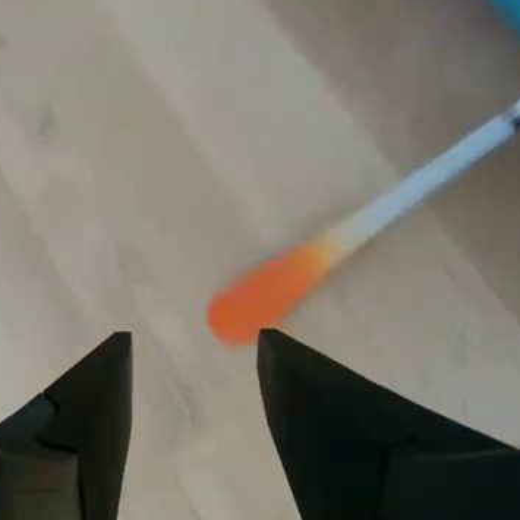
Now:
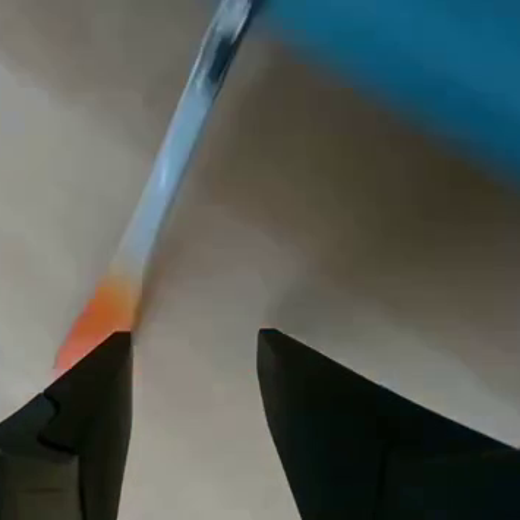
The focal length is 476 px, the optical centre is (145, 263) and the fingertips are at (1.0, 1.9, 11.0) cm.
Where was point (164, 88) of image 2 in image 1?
[439, 123]
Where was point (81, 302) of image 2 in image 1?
[264, 259]
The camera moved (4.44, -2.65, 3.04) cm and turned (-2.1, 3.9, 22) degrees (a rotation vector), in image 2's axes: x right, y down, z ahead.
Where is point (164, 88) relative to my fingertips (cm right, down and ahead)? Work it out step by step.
Same point in image 1: (439, 123)
Lens distortion: small
With the camera's turn undone = (439, 123) rotated by (2.1, -3.9, -22) degrees = (326, 17)
Shift in x = 326 − 164 = 162 px
Pixels from centre = 326 − 145 = 181 px
Depth = (focal length × move right − pixels from centre × move ahead) / shift = (476 × 4.44 − 181 × 3.04) / 162 = (2113.44 − 550.24) / 162 = 1563.2 / 162 = 9.6 cm
Right of the camera = (x − centre x) × depth / focal length = (164 − 145) × 9.6 / 476 = 0.4 cm
Down from the camera = (y − centre y) × depth / focal length = (88 − 263) × 9.6 / 476 = -3.5 cm
Offset = (right, down, depth) − fingertips = (0.4, -3.5, 9.6) − (1.0, 1.9, 11.0) = (-0.6, -5.4, -1.4) cm
Between the fingers? no
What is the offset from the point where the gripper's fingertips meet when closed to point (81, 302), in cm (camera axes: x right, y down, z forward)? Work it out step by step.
Same point in image 1: (264, 259)
Lens distortion: small
With the camera's turn undone = (264, 259) rotated by (2.1, -3.9, -22) degrees = (218, 204)
Shift in x = 218 − 81 = 137 px
Pixels from centre = 218 − 145 = 73 px
Depth = (focal length × move right − pixels from centre × move ahead) / shift = (476 × 4.44 − 73 × 3.04) / 137 = (2113.44 − 221.92) / 137 = 1891.52 / 137 = 13.8 cm
Right of the camera = (x − centre x) × depth / focal length = (81 − 145) × 13.8 / 476 = -1.9 cm
Down from the camera = (y − centre y) × depth / focal length = (302 − 263) × 13.8 / 476 = 1.1 cm
Offset = (right, down, depth) − fingertips = (-1.9, 1.1, 13.8) − (1.0, 1.9, 11.0) = (-2.9, -0.8, 2.8) cm
Between the fingers? no
